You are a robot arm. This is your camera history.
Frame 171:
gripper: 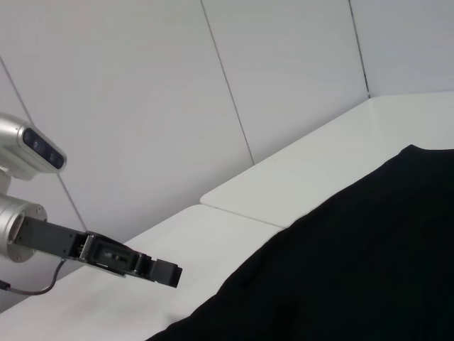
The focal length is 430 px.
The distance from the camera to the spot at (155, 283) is 618mm.
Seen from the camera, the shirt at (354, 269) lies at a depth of 494mm.
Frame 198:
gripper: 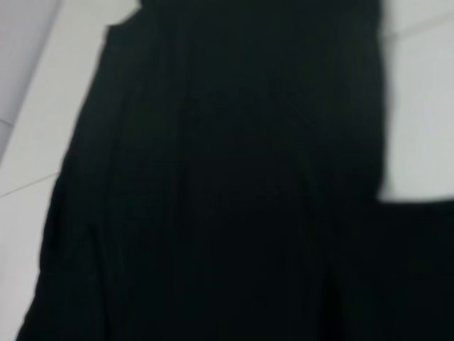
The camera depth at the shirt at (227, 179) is 426mm.
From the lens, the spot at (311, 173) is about 363mm away.
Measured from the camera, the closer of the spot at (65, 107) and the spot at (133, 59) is the spot at (133, 59).
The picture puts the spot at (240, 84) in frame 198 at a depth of 480mm.
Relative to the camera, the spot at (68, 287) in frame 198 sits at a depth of 528mm.
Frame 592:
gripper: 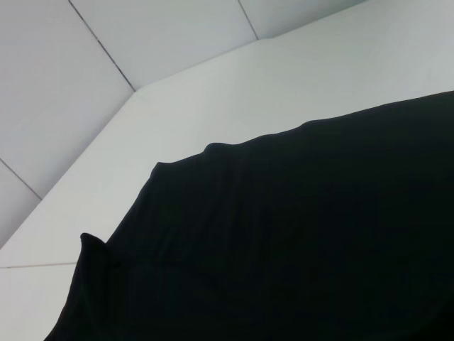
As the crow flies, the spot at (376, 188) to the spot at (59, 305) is 422mm.
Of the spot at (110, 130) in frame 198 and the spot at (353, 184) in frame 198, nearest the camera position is the spot at (353, 184) in frame 198.
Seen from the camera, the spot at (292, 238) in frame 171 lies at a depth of 600mm.
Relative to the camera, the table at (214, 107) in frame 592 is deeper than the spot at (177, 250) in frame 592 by 292mm.
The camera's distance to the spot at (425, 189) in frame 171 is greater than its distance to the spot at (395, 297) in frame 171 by 174mm.
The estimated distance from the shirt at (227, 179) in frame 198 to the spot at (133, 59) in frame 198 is 352mm.
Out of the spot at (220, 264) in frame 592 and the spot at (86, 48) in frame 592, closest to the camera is the spot at (220, 264) in frame 592.
